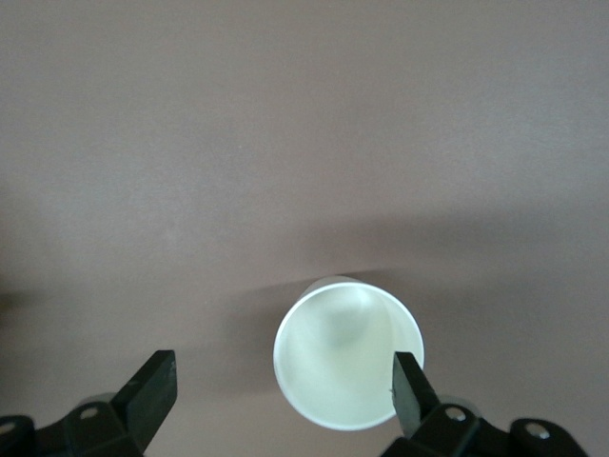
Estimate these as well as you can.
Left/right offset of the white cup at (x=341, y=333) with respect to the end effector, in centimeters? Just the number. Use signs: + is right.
3.4
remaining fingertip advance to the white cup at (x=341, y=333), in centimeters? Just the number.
10.1
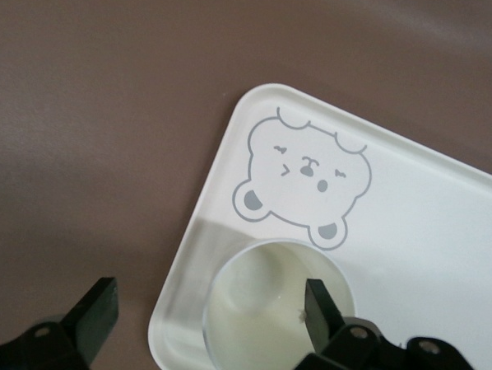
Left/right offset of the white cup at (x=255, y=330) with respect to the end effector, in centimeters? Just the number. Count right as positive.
2.7
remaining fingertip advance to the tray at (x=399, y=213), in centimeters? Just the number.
9.2
